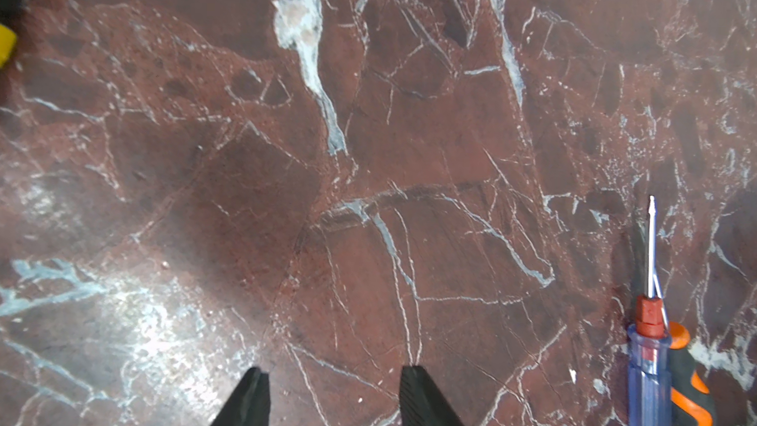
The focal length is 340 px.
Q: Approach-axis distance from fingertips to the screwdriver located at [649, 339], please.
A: That'd be 3.2 inches.
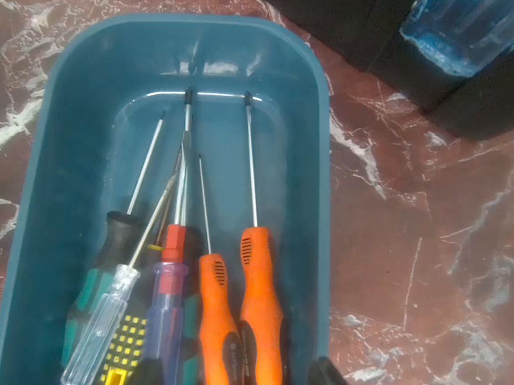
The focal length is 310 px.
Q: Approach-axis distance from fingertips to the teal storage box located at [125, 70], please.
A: That'd be 6.7 inches.
